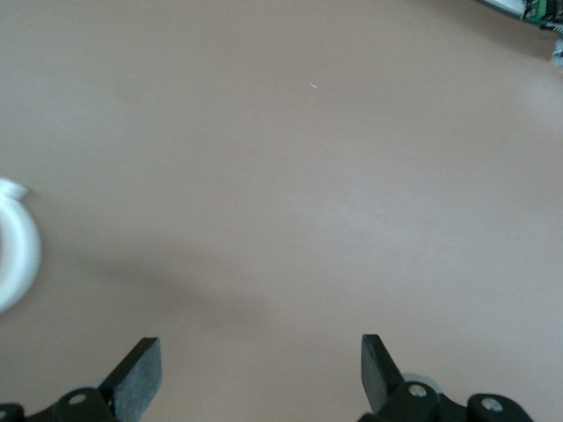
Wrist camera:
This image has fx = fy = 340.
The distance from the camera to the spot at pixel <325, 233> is 42.3cm.
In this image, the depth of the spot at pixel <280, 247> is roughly 41.8cm.
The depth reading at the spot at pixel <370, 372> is 13.1cm.
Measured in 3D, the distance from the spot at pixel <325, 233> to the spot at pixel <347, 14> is 27.8cm.
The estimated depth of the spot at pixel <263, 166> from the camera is 41.6cm.
